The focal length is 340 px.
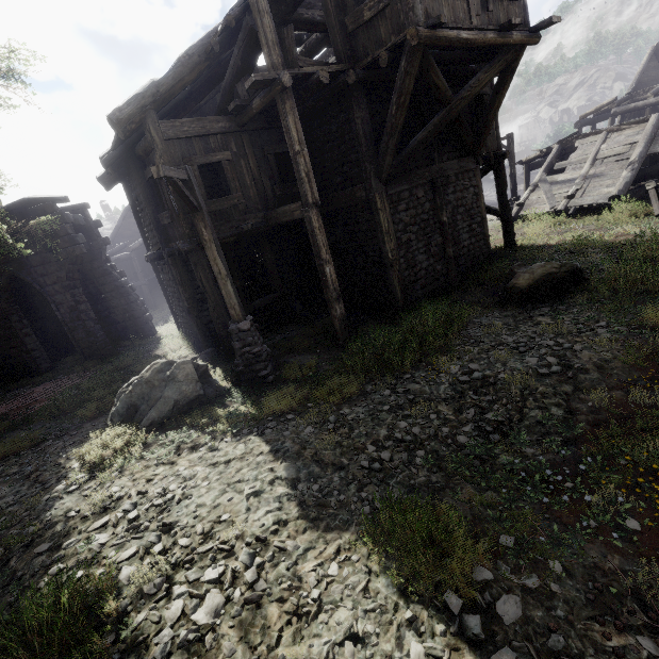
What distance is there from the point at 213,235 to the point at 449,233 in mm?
7929

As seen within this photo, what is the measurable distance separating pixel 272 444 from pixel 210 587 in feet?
7.84

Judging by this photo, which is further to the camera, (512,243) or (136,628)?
(512,243)

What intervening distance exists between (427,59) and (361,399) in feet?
26.2

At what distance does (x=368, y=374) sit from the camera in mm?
7437

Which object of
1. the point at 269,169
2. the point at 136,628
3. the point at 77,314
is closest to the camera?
the point at 136,628

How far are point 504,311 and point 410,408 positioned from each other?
459 cm

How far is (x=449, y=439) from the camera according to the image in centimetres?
541

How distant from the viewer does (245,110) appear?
358 inches

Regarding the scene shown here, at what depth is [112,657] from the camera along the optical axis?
3.21 metres

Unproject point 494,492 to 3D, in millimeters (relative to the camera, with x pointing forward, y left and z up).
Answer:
(4318, -2104, -2077)

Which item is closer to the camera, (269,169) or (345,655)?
(345,655)

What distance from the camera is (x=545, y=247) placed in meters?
13.4

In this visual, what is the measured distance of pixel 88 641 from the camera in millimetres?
3414

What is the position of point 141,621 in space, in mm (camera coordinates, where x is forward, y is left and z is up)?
(3453, 1894, -2936)

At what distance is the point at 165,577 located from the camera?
3.87 metres

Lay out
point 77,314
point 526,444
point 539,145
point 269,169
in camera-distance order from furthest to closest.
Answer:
point 539,145, point 77,314, point 269,169, point 526,444

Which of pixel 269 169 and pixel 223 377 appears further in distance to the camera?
pixel 269 169

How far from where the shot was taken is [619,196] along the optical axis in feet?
49.8

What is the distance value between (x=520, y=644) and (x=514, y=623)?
177 mm

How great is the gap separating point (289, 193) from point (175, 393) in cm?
698

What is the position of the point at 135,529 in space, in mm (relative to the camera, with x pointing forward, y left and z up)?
(4698, 2650, -2742)

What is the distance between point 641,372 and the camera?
18.6ft
